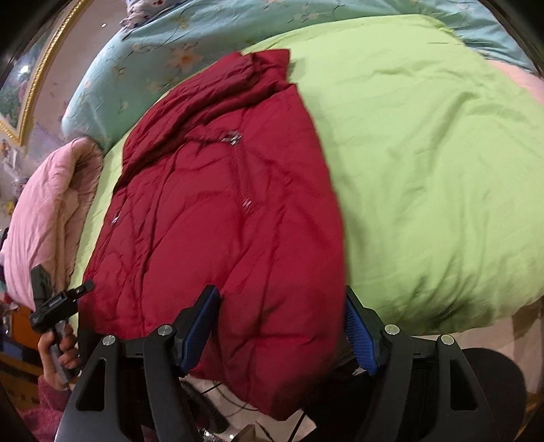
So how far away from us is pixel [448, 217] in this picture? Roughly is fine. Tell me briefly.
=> Around 10 centimetres.
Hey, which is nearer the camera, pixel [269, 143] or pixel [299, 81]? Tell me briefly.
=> That's pixel [269, 143].
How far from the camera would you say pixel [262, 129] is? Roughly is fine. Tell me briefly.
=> Roughly 21 centimetres.
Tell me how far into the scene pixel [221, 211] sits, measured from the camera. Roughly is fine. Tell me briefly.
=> About 18 centimetres.
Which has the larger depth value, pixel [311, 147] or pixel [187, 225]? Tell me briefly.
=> Pixel [187, 225], I'd say.
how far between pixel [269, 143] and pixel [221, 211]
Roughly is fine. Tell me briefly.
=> ~8 centimetres
